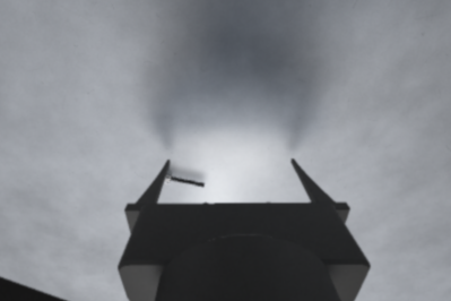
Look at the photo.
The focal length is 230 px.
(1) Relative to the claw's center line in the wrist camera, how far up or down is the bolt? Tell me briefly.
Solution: 0.023 m down in the wrist view.
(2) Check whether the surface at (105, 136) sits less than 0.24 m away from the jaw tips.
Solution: yes
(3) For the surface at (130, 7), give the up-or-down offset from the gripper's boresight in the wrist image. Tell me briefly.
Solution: About 0.109 m up.
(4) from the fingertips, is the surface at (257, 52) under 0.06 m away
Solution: no
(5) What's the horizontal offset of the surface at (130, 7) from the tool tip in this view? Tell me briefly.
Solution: About 0.066 m to the left, I think.
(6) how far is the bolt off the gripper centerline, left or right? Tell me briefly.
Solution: About 0.041 m to the left.
